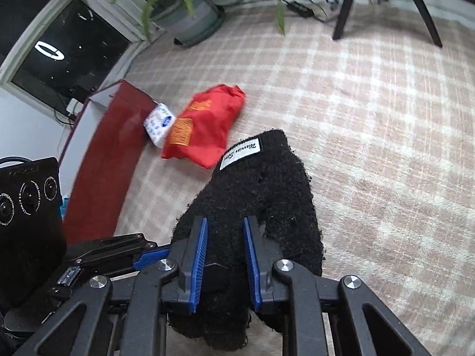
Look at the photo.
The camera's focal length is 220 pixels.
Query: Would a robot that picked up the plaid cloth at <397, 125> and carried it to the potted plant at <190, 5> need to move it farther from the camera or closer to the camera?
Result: Farther.
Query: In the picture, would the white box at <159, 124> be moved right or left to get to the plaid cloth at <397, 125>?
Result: Right.
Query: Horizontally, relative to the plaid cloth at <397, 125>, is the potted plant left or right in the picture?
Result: Left.
